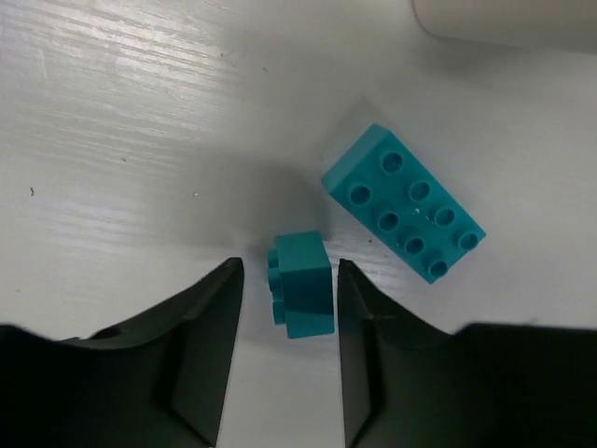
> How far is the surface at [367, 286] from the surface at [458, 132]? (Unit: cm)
They're about 8.4 cm apart.
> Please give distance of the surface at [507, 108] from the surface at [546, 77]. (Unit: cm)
approx 1.8 cm
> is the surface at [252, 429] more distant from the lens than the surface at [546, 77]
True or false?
True.
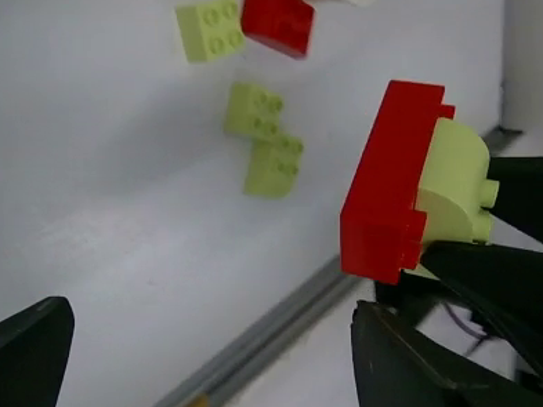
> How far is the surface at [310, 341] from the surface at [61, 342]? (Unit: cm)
They're about 36.3 cm apart.
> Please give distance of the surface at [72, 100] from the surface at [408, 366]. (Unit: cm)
approx 24.0 cm
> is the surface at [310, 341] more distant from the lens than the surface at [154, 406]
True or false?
True.
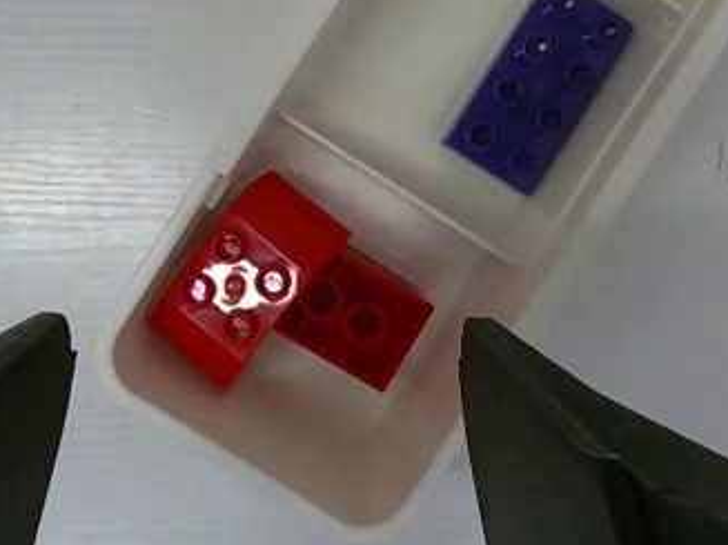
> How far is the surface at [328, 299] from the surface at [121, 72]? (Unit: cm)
They're about 10.1 cm apart.
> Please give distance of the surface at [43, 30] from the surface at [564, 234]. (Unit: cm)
approx 17.7 cm
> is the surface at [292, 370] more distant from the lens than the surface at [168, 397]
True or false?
True.
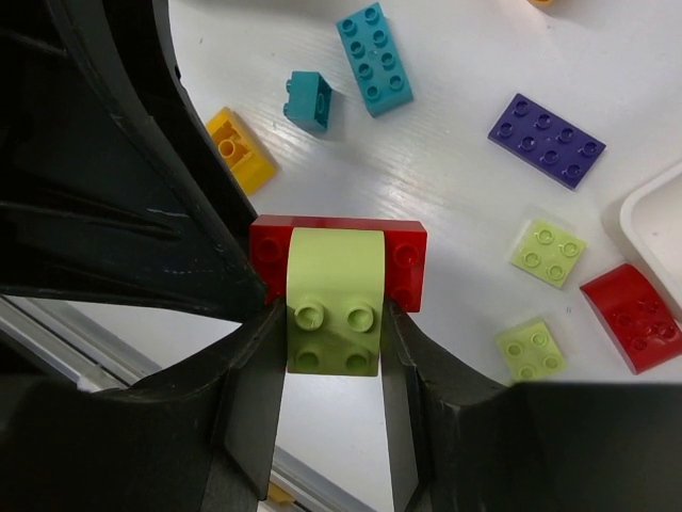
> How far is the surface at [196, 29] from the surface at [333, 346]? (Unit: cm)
They're about 29.9 cm apart.
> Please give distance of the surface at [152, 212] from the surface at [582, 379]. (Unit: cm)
approx 27.1 cm
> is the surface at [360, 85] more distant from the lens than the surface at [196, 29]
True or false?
False.
